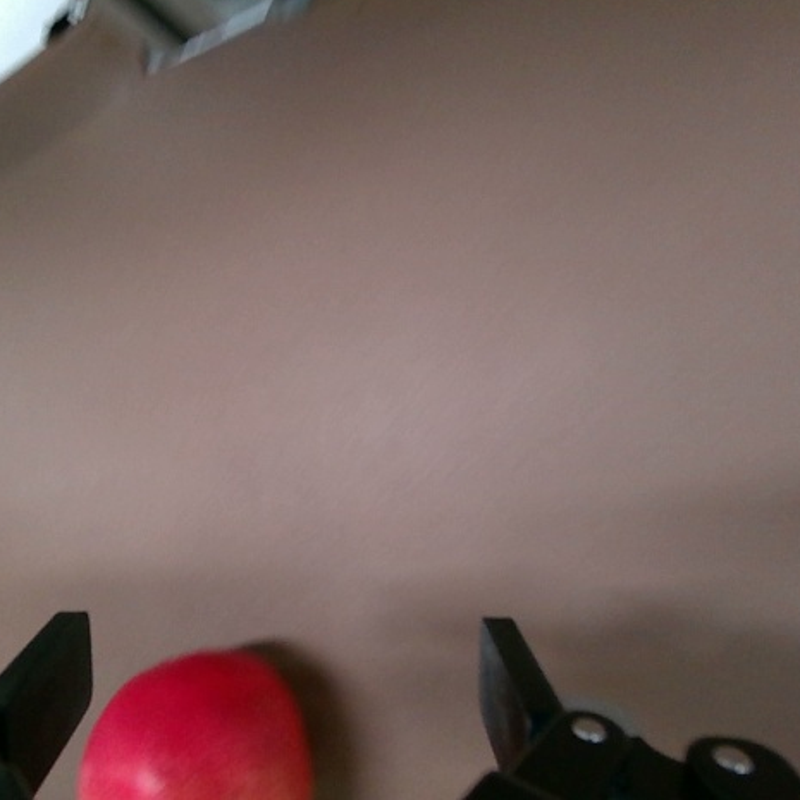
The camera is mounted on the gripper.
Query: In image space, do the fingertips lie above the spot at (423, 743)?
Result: yes
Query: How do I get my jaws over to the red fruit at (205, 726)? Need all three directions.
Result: left 29 millimeters, then down 48 millimeters, then forward 35 millimeters
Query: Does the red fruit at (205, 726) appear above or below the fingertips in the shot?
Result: below
